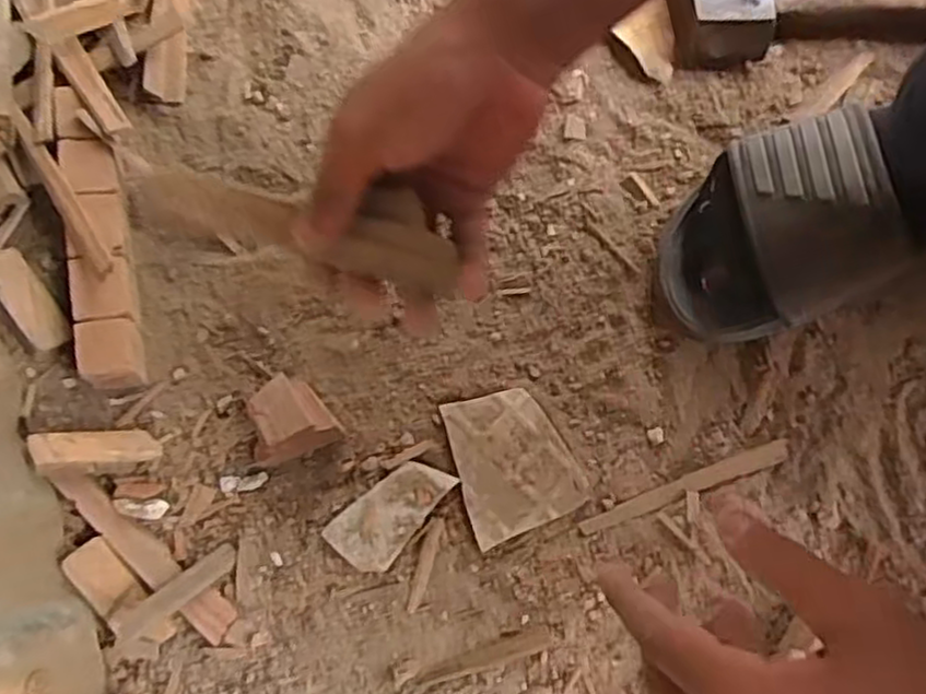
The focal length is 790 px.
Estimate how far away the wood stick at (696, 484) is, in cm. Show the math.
Opposite edges: (579, 527), (787, 448)
Physical span ≈ 13.2 cm
Span in the image = √((787 - 579)² + (527 - 448)²) = 222 px
Depth = focal length × physical span / span in the image = 790 × 13.2 / 222 = 47.0 cm
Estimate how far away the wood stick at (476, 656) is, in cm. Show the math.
Opposite edges: (418, 684), (550, 633)
Physical span ≈ 7.9 cm
Span in the image = √((550 - 418)² + (684 - 633)²) = 142 px
Depth = focal length × physical span / span in the image = 790 × 7.9 / 142 = 44.0 cm
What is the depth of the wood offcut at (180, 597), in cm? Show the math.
Opposite edges: (116, 638), (235, 552)
Physical span ≈ 8.1 cm
Span in the image = √((235 - 116)² + (638 - 552)²) = 147 px
Depth = focal length × physical span / span in the image = 790 × 8.1 / 147 = 43.5 cm
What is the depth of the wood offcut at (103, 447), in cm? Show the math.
Opposite edges: (28, 452), (163, 448)
Physical span ≈ 7.9 cm
Span in the image = √((163 - 28)² + (452 - 448)²) = 135 px
Depth = focal length × physical span / span in the image = 790 × 7.9 / 135 = 46.2 cm
